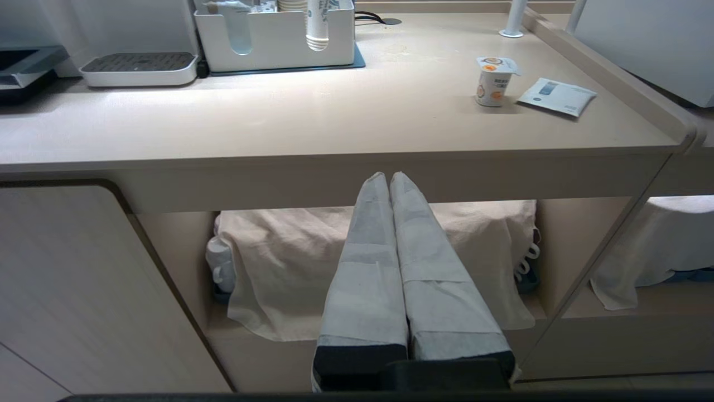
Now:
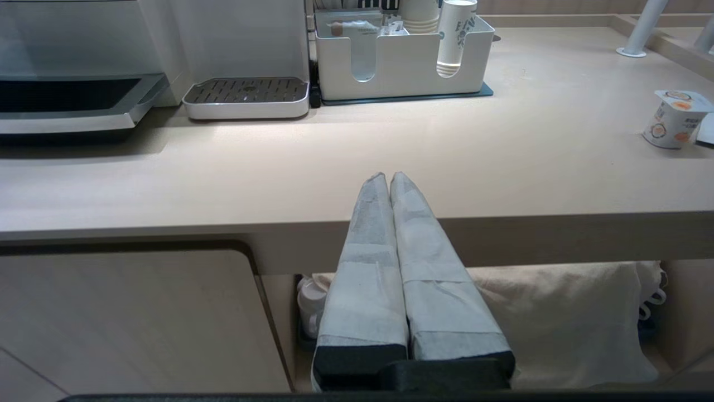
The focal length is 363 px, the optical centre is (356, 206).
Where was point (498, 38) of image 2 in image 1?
[399, 21]
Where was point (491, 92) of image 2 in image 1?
[363, 65]
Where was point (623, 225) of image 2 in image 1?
[426, 164]
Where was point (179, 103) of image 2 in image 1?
[80, 73]
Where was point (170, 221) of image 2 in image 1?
[41, 160]
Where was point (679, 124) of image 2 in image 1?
[490, 84]
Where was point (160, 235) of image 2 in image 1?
[36, 174]
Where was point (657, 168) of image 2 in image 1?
[471, 120]
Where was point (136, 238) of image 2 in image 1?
[17, 177]
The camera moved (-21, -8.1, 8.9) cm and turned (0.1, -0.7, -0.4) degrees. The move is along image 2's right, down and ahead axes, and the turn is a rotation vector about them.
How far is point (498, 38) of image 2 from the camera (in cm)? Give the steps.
Match in image 1: (399, 21)
Lens distortion: small
With the camera's turn undone = (399, 21) rotated by (-0.1, 0.7, 0.4) degrees = (405, 22)
Parallax in x = 405 - 498 = -93 px
Pixels from centre = 405 - 356 = 49 px
Depth = (focal length × move right - pixels from centre × move ahead) / parallax = (363 × (-21) - 49 × 8.9) / (-93) = (-7623 - 436.1) / (-93) = -8059.1 / (-93) = 86.7 cm
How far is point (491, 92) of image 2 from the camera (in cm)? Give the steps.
Match in image 1: (363, 65)
Lens distortion: small
With the camera's turn undone = (363, 65) rotated by (-0.1, 0.7, 0.4) degrees = (368, 66)
Parallax in x = 368 - 491 = -123 px
Pixels from centre = 368 - 356 = 12 px
Depth = (focal length × move right - pixels from centre × move ahead) / parallax = (363 × (-21) - 12 × 8.9) / (-123) = (-7623 - 106.8) / (-123) = -7729.8 / (-123) = 62.8 cm
